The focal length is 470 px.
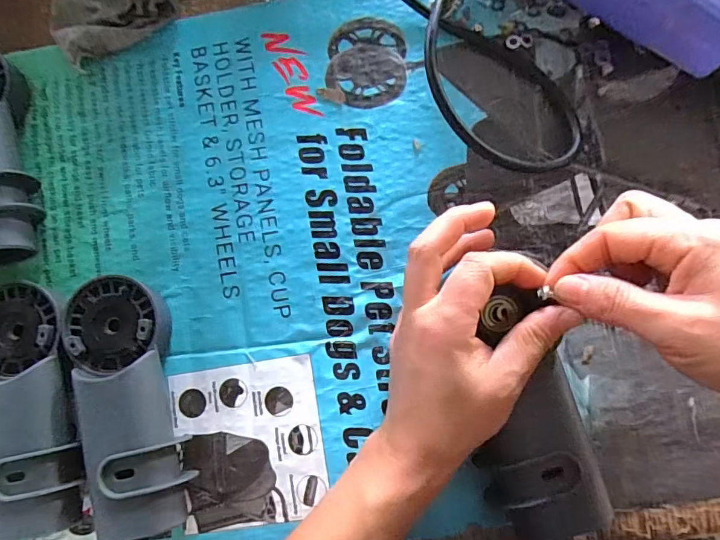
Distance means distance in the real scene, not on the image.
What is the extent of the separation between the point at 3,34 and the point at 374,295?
34.8 centimetres

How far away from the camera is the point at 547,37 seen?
0.36 meters

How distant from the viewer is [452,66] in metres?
0.35

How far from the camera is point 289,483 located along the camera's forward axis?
0.954ft

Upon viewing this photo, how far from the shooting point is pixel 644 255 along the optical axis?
0.780 ft

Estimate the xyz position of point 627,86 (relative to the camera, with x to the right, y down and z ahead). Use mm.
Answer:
(177, -121, 348)

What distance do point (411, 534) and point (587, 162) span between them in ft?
0.88

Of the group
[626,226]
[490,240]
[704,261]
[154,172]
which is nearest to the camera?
[704,261]

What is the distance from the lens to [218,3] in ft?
1.18

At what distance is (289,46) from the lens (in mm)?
354

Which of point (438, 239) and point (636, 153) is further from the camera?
point (636, 153)

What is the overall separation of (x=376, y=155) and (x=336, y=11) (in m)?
0.11

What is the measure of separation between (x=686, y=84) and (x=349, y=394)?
30.2cm

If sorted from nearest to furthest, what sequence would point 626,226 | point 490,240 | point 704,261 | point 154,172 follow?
1. point 704,261
2. point 626,226
3. point 490,240
4. point 154,172

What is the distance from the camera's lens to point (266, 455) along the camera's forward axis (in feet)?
0.97

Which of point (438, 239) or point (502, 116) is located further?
point (502, 116)

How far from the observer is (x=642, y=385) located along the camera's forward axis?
31.4cm

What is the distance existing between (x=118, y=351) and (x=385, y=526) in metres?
0.20

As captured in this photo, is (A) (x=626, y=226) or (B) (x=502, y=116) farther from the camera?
(B) (x=502, y=116)

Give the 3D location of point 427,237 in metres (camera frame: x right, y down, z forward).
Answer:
(0.034, -0.016, 0.256)

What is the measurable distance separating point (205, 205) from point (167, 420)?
5.89 inches

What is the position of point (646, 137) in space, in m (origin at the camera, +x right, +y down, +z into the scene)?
(0.188, -0.086, 0.344)

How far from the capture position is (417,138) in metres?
0.34
